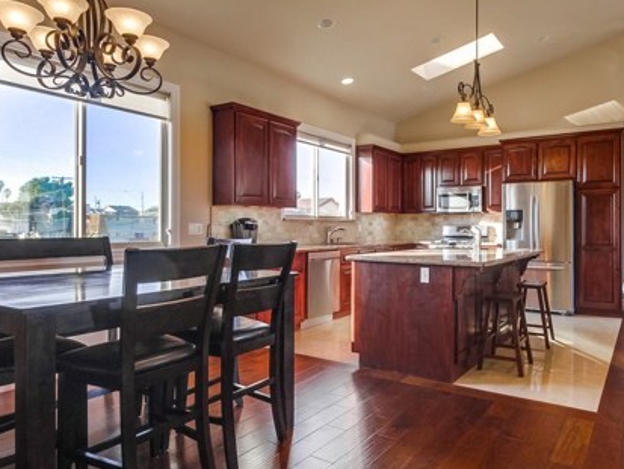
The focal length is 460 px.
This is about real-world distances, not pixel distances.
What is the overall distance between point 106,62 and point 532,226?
15.8 feet

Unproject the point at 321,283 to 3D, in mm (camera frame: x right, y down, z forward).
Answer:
(127, 541, 5069)

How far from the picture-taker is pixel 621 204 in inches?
199

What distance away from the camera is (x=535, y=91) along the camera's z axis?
6125 millimetres

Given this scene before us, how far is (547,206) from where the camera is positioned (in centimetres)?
531

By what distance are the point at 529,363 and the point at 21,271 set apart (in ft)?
12.1

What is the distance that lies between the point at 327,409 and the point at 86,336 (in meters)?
2.15

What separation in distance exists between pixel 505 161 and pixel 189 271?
202 inches

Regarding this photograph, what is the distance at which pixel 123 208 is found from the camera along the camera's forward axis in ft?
13.5

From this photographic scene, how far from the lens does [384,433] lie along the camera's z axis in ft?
7.83

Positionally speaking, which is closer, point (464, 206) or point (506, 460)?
point (506, 460)

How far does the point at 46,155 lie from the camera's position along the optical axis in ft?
12.0

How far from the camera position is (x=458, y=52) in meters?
5.64

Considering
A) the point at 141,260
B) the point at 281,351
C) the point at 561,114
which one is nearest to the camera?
the point at 141,260

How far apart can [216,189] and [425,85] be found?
3432mm

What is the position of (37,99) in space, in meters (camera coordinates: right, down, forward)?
(-1.93, -0.97, 3.61)

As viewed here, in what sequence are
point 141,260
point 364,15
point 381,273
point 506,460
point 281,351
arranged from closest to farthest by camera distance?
point 141,260
point 506,460
point 281,351
point 381,273
point 364,15

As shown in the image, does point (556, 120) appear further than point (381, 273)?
Yes

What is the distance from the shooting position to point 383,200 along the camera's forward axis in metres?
6.68

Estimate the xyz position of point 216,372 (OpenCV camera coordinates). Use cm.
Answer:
(-68, 103, 355)

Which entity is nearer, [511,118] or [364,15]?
[364,15]

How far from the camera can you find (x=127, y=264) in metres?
1.65

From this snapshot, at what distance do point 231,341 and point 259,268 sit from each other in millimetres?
342
